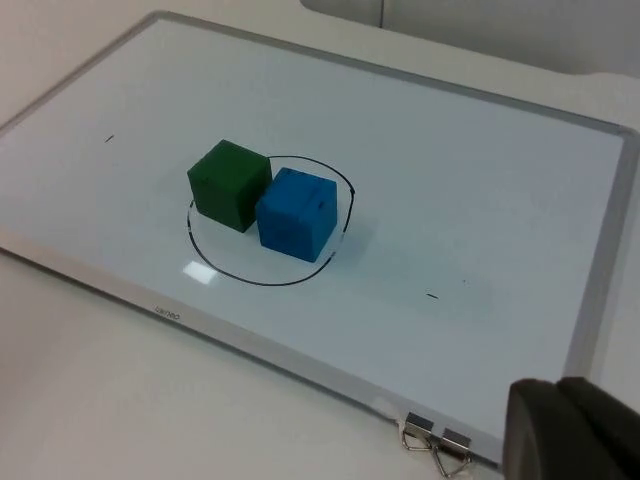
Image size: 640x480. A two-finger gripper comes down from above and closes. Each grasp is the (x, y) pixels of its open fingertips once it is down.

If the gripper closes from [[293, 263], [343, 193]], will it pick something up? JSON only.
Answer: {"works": true}

